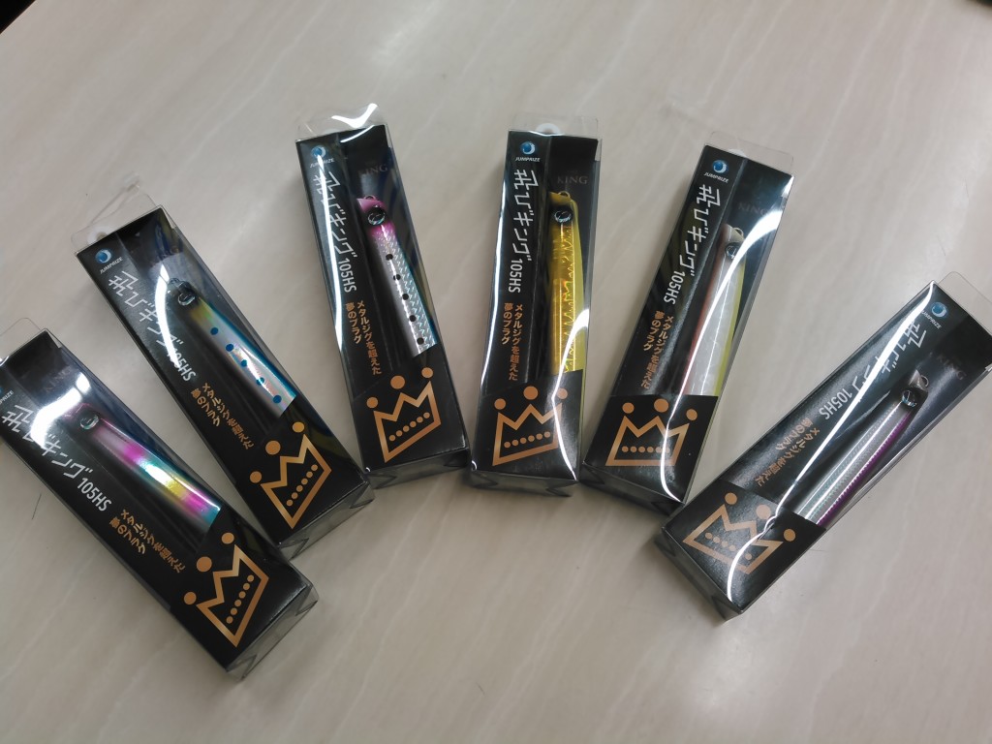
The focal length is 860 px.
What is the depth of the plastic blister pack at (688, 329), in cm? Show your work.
Edges: (745, 156), (627, 500)
Real size ≈ 16.4 cm
Size in pixels = √((745 - 627)² + (500 - 156)²) = 364 px
Distance = focal length × real size / size in pixels = 860 × 16.4 / 364 = 38.7 cm
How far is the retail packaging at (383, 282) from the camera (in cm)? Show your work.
Edges: (339, 130), (421, 477)
Real size ≈ 16.2 cm
Size in pixels = √((421 - 339)² + (477 - 130)²) = 357 px
Distance = focal length × real size / size in pixels = 860 × 16.2 / 357 = 39.0 cm
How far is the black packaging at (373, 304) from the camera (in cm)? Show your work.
Edges: (346, 129), (421, 477)
Real size ≈ 16.2 cm
Size in pixels = √((421 - 346)² + (477 - 129)²) = 356 px
Distance = focal length × real size / size in pixels = 860 × 16.2 / 356 = 39.1 cm
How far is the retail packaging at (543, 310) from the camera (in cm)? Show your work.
Edges: (558, 125), (522, 491)
Real size ≈ 16.7 cm
Size in pixels = √((558 - 522)² + (491 - 125)²) = 368 px
Distance = focal length × real size / size in pixels = 860 × 16.7 / 368 = 39.0 cm
